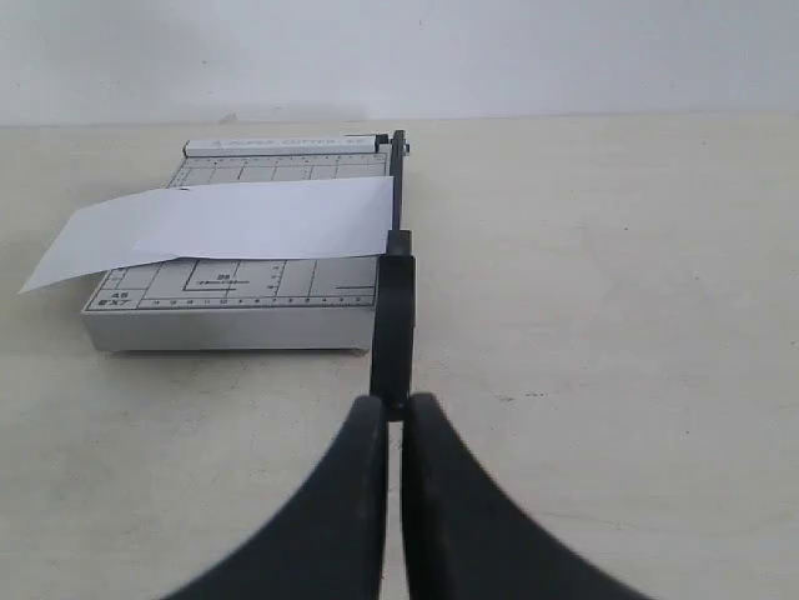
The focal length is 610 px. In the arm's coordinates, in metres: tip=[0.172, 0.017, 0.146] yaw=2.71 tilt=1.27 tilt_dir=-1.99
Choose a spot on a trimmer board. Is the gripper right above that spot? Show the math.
Trimmer board: pixel (225, 328)
Where the gripper would land: below the picture
Gap right in the picture ≈ -0.108 m
Gap up in the picture ≈ 0.198 m
Picture right, in the arm's axes = (cos(yaw), sin(yaw)) = (cos(2.71), sin(2.71)) = (-0.908, 0.418)
Picture up, in the arm's axes = (-sin(yaw), cos(yaw)) = (-0.418, -0.908)
Move = gap right × picture right + gap up × picture up = -0.108 × (-0.908, 0.418) + 0.198 × (-0.418, -0.908) = (0.015, -0.225) m
New position = tip + move = (0.172, 0.017) + (0.015, -0.225) = (0.187, -0.208) m
Length of the move = √(0.015² + (-0.225)²) = 0.225 m
Lined up (within 0.02 m)? 0.225 ≥ 0.02, so no
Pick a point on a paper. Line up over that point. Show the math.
Paper: pixel (225, 223)
Where the gripper would land: below the picture
Gap right in the picture ≈ -0.125 m
Gap up in the picture ≈ 0.294 m
Picture right, in the arm's axes = (cos(yaw), sin(yaw)) = (cos(2.71), sin(2.71)) = (-0.908, 0.418)
Picture up, in the arm's axes = (-sin(yaw), cos(yaw)) = (-0.418, -0.908)
Move = gap right × picture right + gap up × picture up = -0.125 × (-0.908, 0.418) + 0.294 × (-0.418, -0.908) = (-0.009, -0.319) m
New position = tip + move = (0.172, 0.017) + (-0.009, -0.319) = (0.163, -0.302) m
Length of the move = √((-0.009)² + (-0.319)²) = 0.319 m
Lined up before moving (within 0.02 m)? 0.319 ≥ 0.02, so no
